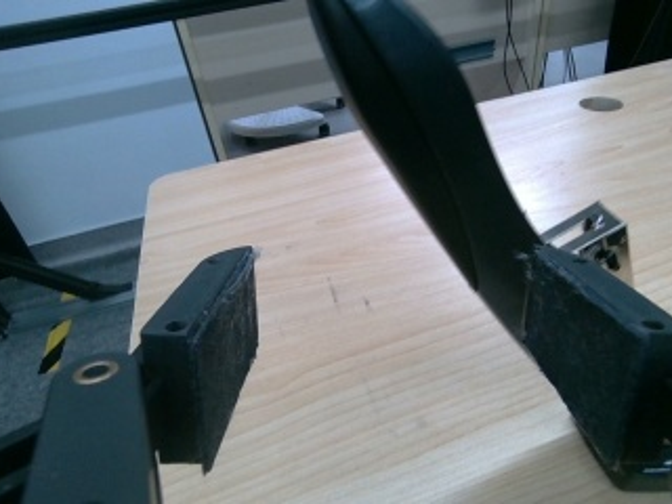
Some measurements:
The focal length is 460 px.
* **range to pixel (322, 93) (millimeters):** 1553
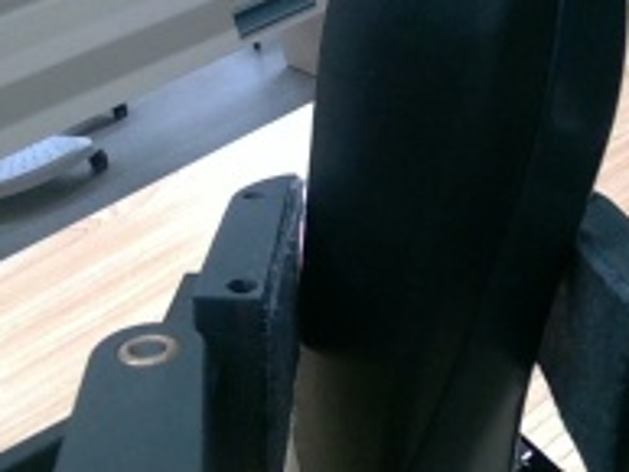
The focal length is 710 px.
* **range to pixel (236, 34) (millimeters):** 1614
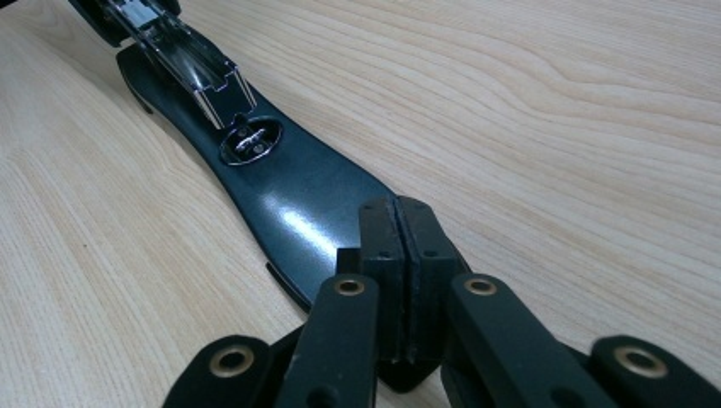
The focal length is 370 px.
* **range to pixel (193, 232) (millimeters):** 151
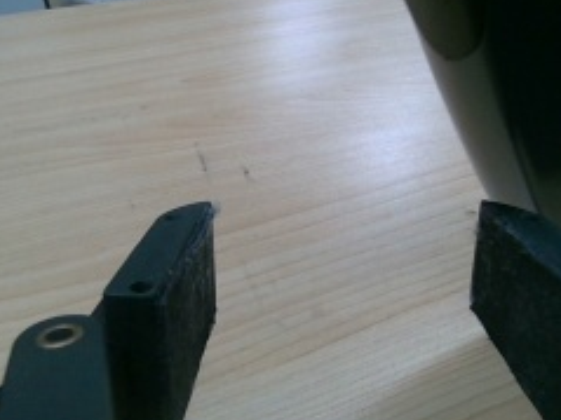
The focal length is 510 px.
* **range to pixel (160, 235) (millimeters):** 91
